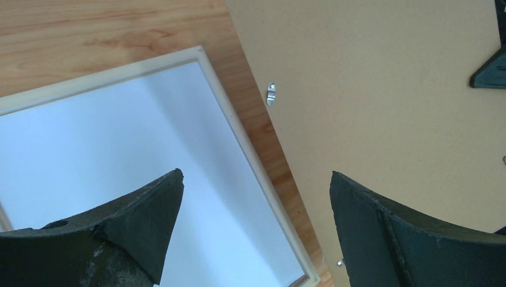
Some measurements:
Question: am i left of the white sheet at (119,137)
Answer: Nope

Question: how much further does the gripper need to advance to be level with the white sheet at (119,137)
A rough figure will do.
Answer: Roughly 16 centimetres

